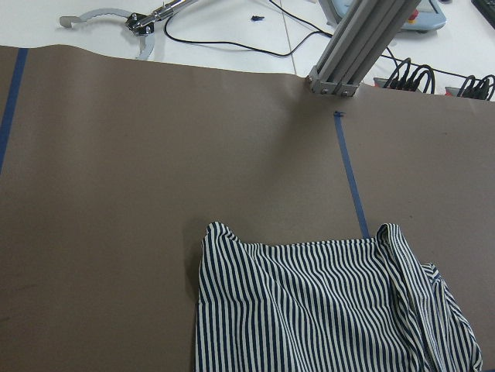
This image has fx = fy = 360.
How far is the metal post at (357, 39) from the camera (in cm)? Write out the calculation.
Physical size ≈ 6.6 cm
Edge pixels: (338, 25), (379, 55)
Size in pixels = √((379 - 338)² + (55 - 25)²) = 51 px
Depth = focal length × physical size / size in pixels = 360 × 6.6 / 51 = 46.6 cm
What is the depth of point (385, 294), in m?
0.394
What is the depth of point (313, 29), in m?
0.756
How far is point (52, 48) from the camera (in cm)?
43.3
